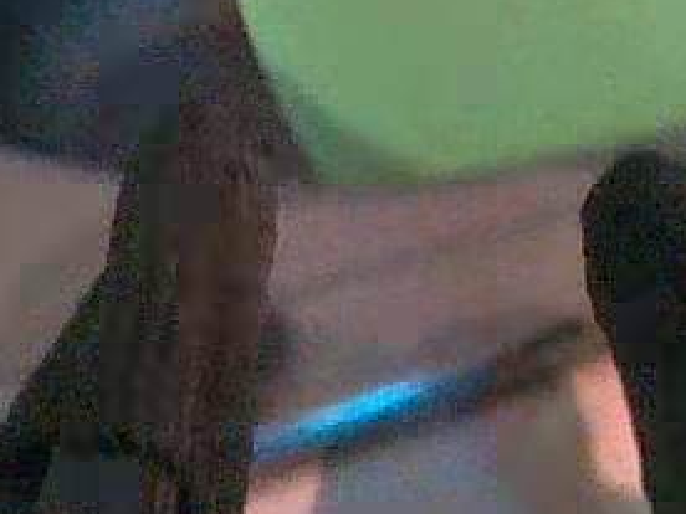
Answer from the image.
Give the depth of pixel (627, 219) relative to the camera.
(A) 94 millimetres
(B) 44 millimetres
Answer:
A
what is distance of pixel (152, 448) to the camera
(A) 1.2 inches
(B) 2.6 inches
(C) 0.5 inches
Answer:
B
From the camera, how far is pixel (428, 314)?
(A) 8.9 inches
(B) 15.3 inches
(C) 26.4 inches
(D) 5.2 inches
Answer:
D
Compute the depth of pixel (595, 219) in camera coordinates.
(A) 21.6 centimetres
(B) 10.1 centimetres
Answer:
B
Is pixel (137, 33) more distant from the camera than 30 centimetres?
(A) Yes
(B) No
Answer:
A
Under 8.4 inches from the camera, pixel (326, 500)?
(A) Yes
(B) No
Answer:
A
